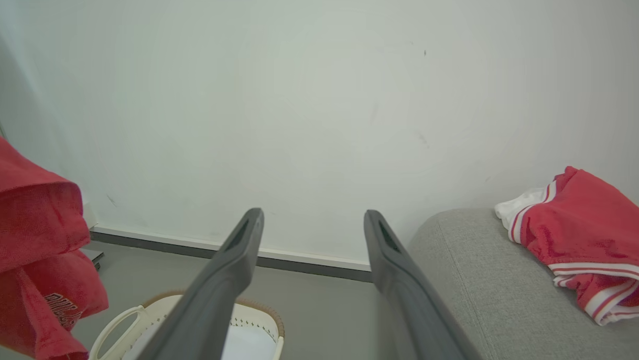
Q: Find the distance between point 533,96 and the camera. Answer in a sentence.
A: It's roughly 492 mm from the lens.
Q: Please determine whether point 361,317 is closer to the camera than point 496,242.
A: No
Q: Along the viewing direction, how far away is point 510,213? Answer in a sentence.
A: Point 510,213 sits about 370 mm away.
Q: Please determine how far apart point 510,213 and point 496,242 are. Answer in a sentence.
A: The distance is about 54 mm.
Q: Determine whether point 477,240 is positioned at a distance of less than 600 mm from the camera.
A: Yes
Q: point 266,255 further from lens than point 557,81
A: Yes
